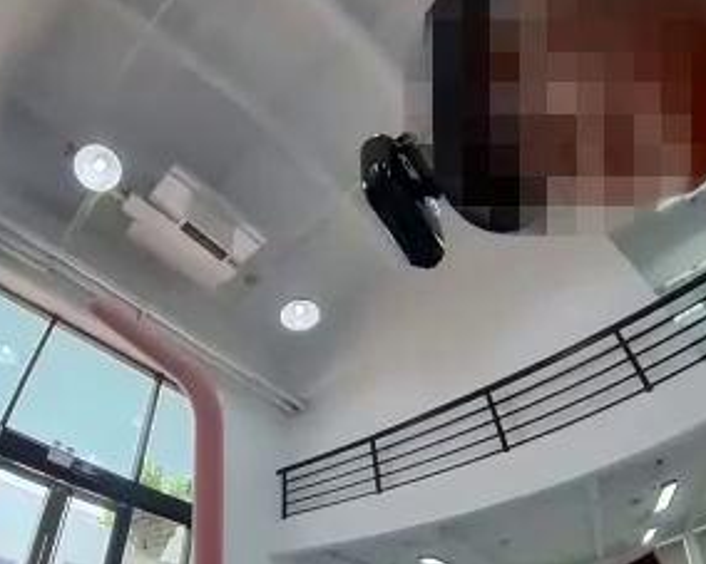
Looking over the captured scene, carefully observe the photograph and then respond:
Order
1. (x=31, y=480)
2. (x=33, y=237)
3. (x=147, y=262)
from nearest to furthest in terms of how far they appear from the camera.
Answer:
(x=31, y=480)
(x=33, y=237)
(x=147, y=262)

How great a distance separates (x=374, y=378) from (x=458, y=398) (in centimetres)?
137.0

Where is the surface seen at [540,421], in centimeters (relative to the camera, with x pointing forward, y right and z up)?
(391.0, 205.7, -132.1)

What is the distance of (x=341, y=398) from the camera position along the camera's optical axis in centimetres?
554.1

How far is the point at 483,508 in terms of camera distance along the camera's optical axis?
11.463ft

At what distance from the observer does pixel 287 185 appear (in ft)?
16.550

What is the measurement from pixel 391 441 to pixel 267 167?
377.2 centimetres

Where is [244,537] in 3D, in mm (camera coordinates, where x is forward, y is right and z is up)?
(3912, -1204, -3234)

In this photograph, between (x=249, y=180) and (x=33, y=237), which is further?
(x=249, y=180)

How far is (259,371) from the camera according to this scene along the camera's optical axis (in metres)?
5.837

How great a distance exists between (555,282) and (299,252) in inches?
131.58

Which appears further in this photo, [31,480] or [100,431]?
[100,431]

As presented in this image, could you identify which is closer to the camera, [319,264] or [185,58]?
[185,58]

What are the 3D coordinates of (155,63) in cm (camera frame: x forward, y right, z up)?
(380.8, -193.8, 259.4)

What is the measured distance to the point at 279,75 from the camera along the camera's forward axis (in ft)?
14.239

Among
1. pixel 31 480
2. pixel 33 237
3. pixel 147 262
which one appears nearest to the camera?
pixel 31 480

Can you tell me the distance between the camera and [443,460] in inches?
161.98

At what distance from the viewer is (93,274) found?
3.757 meters

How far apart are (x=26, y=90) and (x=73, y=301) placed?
2654mm

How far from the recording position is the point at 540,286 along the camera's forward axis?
16.296 feet

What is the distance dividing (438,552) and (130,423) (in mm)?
4820

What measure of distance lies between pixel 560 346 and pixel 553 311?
0.488m

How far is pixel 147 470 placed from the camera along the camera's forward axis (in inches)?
140.89
